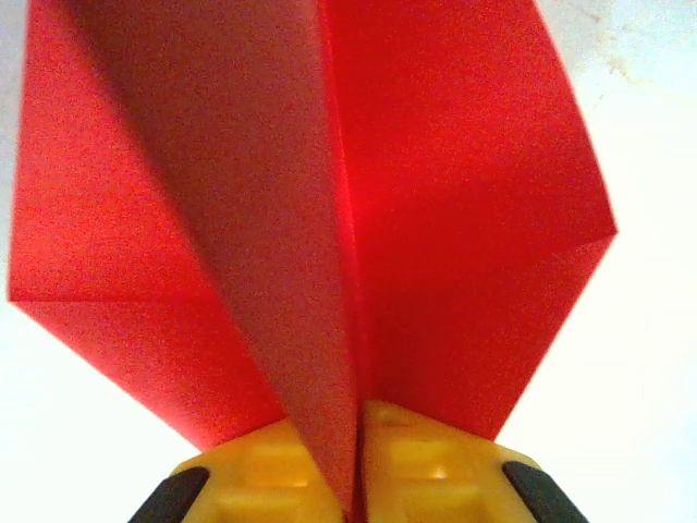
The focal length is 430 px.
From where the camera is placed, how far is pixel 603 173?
8.8cm

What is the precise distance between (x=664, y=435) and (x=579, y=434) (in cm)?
2.6

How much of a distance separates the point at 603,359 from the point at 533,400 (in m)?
0.02

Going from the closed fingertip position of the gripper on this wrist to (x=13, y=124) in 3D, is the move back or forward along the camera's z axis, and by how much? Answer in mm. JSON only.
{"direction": "back", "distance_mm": 19}

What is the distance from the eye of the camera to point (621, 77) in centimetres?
8.2

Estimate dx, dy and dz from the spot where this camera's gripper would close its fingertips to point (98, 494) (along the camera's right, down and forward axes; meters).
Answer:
(-0.063, 0.022, 0.011)

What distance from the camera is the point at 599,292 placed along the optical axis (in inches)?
3.87

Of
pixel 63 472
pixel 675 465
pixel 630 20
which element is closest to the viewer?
pixel 630 20

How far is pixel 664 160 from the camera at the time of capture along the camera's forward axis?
8.9 centimetres

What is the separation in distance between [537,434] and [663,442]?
1.52 inches

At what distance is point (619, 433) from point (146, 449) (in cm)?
12.2

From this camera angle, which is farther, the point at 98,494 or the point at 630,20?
the point at 98,494

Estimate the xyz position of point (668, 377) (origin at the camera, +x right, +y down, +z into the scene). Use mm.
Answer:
(82, 30, 109)

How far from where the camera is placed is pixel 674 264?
0.320 ft

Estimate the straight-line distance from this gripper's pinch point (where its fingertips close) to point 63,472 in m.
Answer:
0.07

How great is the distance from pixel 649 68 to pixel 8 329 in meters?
0.14

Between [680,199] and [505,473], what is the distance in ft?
0.24

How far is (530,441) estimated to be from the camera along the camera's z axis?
112mm

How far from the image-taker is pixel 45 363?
0.297ft

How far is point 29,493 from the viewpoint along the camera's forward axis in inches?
4.01

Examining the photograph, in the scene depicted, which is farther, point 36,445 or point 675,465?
point 675,465

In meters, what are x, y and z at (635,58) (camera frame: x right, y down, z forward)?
(0.055, -0.039, 0.081)

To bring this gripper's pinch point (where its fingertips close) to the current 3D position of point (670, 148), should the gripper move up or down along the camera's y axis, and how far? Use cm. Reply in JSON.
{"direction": "up", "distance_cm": 5.8}

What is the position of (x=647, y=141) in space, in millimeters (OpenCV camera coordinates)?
(61, -25, 87)

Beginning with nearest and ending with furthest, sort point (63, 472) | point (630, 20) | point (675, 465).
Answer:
point (630, 20) < point (63, 472) < point (675, 465)

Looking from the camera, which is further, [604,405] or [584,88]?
[604,405]

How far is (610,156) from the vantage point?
0.09 metres
